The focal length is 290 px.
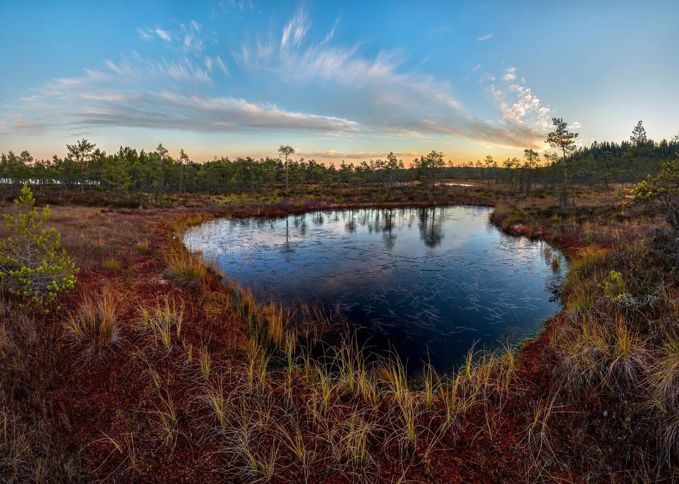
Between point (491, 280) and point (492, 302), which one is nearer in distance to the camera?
point (492, 302)

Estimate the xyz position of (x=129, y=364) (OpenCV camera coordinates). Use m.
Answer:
(-3.62, 2.11, 5.00)

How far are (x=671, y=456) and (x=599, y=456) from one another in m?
0.65

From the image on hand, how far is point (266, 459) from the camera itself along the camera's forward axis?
346 centimetres

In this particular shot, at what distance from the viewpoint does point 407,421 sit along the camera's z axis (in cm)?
396

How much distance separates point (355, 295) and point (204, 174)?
65076mm

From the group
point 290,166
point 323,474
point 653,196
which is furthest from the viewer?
point 290,166

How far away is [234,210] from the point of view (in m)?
32.3

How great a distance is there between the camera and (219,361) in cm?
553

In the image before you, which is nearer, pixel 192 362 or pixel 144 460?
pixel 144 460

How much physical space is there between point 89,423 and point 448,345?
22.6 feet

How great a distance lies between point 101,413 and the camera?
400 cm

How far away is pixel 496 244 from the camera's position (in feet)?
59.5

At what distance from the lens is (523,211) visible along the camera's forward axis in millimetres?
26562

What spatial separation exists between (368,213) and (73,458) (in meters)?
33.2

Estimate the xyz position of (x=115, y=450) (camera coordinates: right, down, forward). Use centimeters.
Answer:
(-267, 248, 346)

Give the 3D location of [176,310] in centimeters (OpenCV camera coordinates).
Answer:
(-372, 157, 662)

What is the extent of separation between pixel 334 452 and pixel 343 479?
29cm

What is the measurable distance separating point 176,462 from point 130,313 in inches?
174

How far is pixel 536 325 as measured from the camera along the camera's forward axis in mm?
8047

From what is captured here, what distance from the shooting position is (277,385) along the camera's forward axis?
16.1 feet

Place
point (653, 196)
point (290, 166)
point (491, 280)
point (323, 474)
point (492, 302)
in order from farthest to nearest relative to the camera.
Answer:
point (290, 166)
point (491, 280)
point (492, 302)
point (653, 196)
point (323, 474)

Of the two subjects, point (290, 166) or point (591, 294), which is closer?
point (591, 294)
